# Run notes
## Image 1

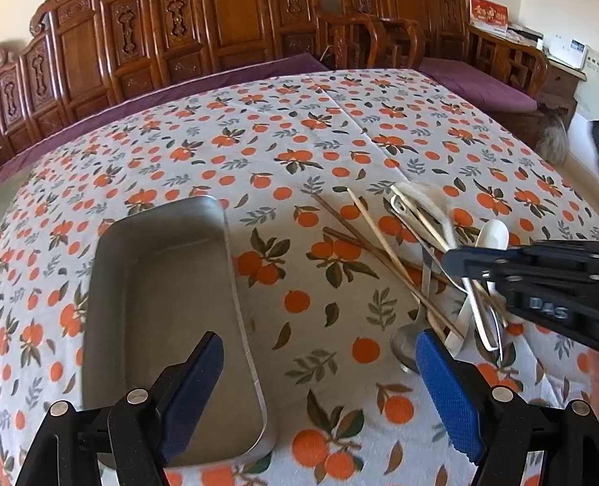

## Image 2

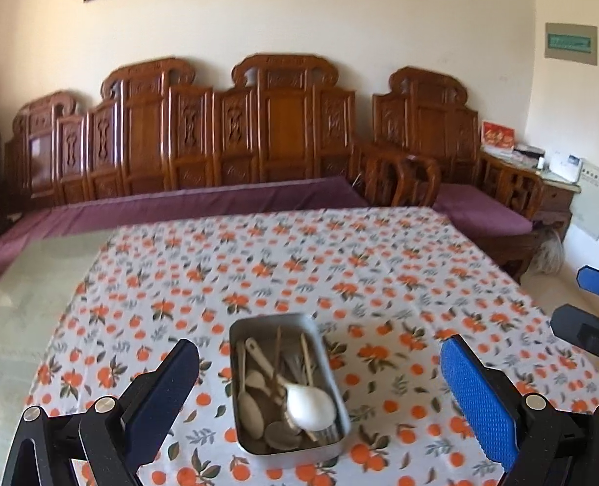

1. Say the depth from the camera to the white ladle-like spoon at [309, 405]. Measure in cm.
30.8
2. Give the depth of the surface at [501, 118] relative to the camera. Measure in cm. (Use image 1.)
85.1
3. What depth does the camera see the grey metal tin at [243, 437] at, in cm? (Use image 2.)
27.9
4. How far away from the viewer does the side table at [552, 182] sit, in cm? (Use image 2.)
120.9
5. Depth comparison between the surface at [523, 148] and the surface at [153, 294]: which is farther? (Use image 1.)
surface at [523, 148]
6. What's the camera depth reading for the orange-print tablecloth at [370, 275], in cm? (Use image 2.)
60.7
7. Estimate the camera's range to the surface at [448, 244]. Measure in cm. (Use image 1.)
26.0
